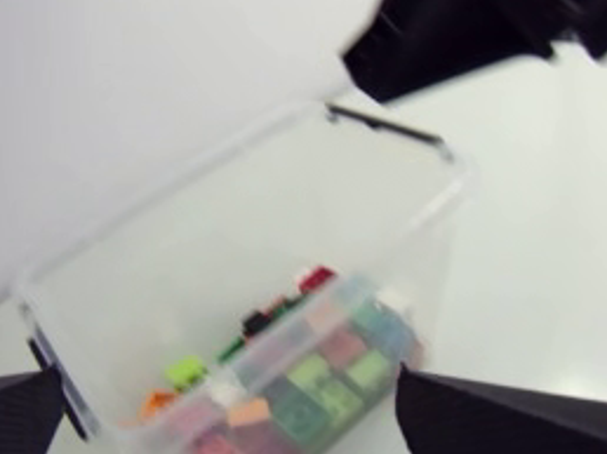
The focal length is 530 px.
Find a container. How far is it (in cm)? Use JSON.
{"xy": [309, 210], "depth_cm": 47.4}
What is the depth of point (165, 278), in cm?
41.4
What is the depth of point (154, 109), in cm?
68.2
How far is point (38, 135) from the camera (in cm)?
60.8
